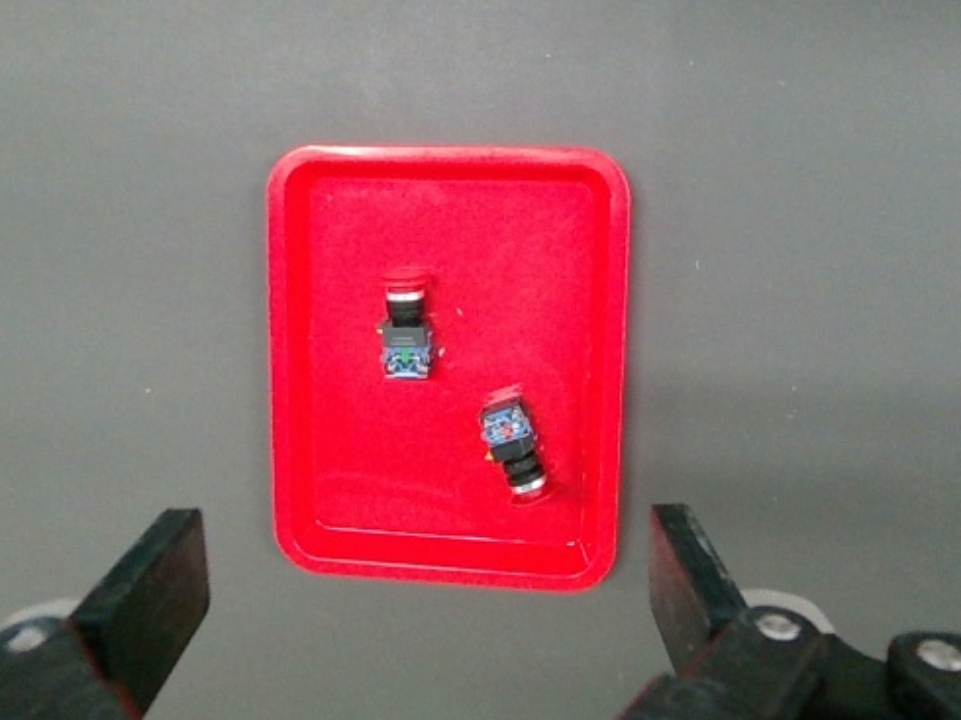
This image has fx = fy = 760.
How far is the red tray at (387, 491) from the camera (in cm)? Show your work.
Actual size ≈ 33.4 cm
Edges: (448, 148), (448, 581)
Size in pixels = 581 - 148 = 433 px
Depth = focal length · actual size / size in pixels = 760 · 33.4 / 433 = 58.6 cm
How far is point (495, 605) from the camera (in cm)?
61.1
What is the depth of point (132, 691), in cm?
12.0
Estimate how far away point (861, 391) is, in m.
0.56
